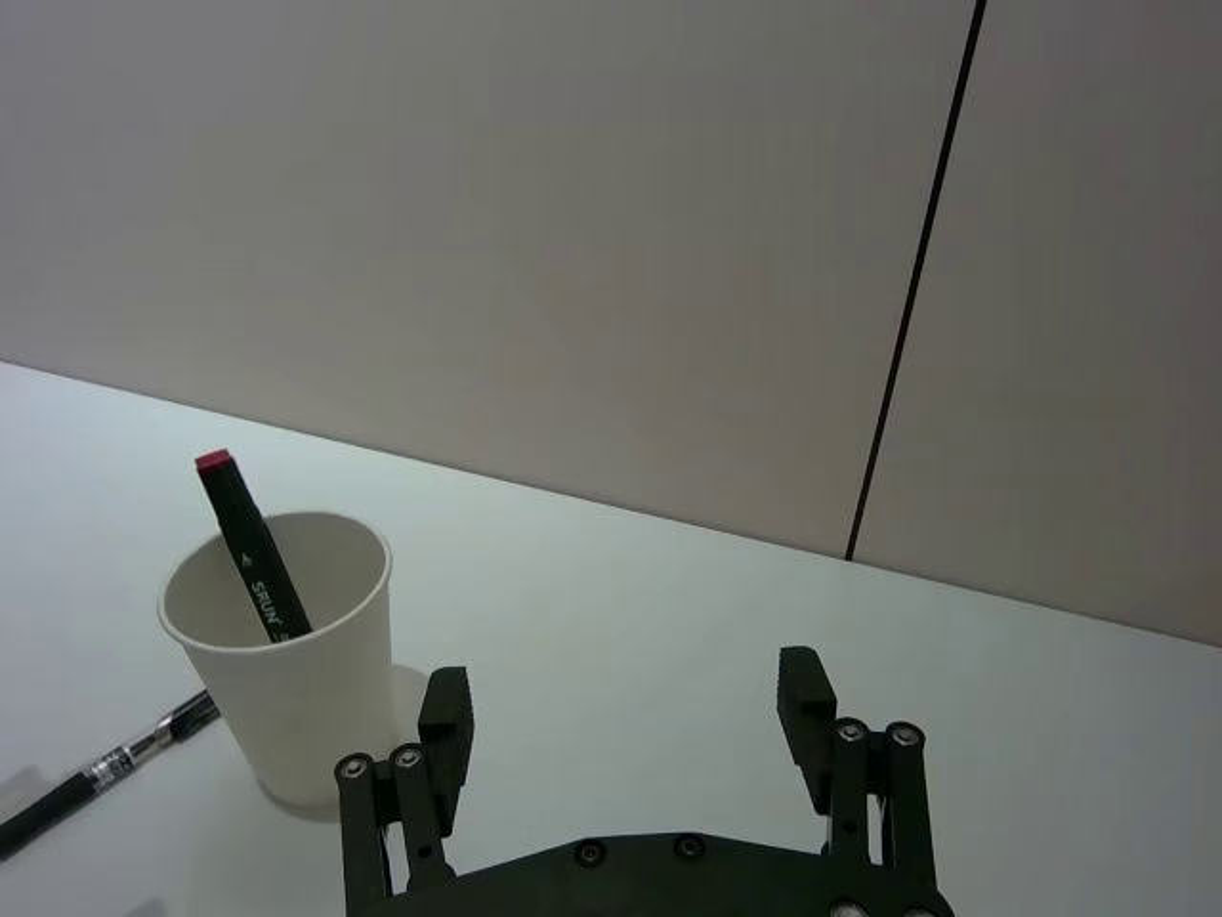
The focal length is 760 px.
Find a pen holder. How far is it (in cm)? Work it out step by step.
Position in the image: (302, 702)
Edges: (218, 704), (387, 600)
Size in pixels = sqrt((387 - 218)^2 + (704 - 600)^2) = 198 px
Physical size ≈ 7.4 cm
Distance = focal length * physical size / size in pixels = 760 * 7.4 / 198 = 28.4 cm
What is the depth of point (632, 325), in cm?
46.5
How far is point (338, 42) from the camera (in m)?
0.440
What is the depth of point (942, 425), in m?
0.425
